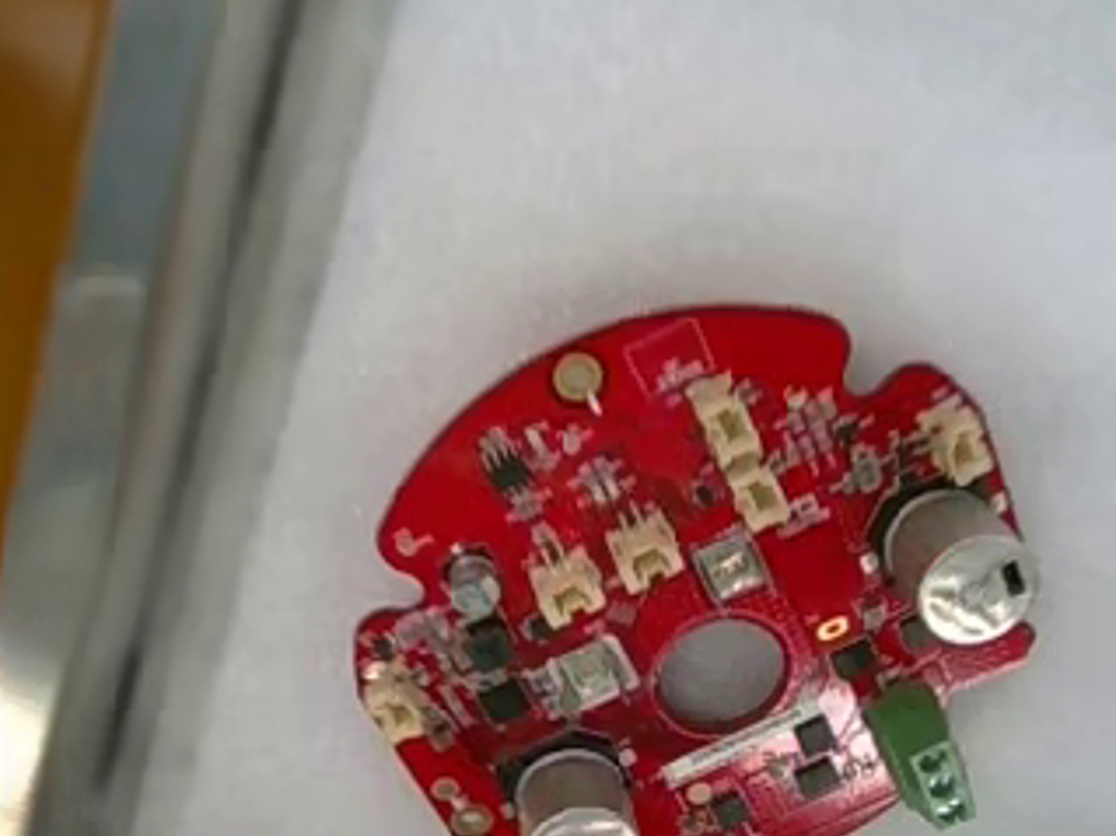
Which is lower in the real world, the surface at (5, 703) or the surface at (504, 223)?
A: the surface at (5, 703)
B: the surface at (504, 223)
B
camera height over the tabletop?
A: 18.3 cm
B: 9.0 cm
A
